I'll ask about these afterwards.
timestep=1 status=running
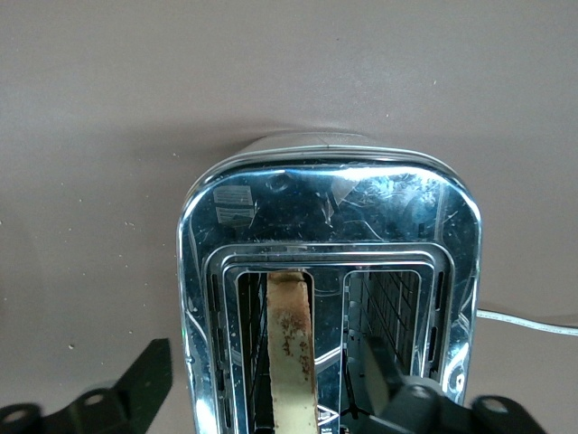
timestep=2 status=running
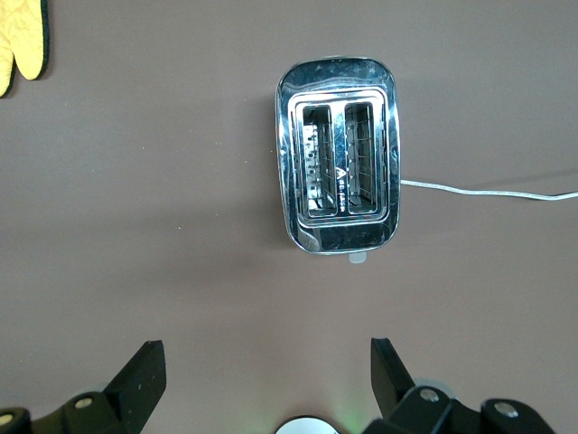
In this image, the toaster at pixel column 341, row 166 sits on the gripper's right.
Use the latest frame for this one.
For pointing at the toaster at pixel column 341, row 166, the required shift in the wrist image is up.
